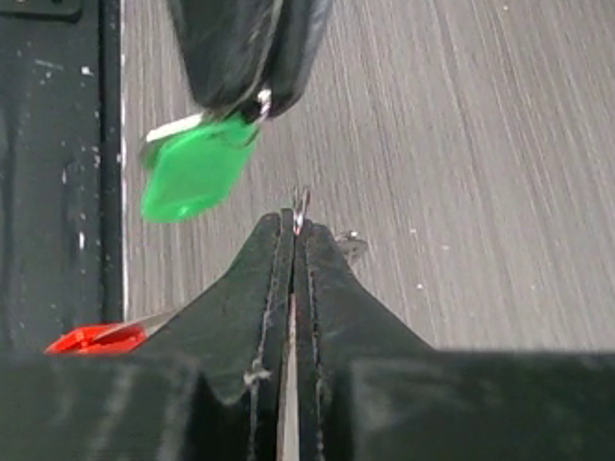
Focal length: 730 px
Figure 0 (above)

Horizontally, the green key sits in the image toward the left.
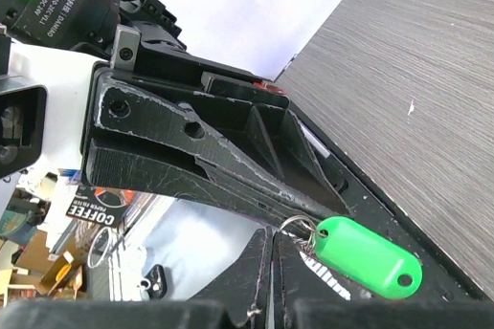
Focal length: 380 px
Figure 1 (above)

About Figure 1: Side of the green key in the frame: right.
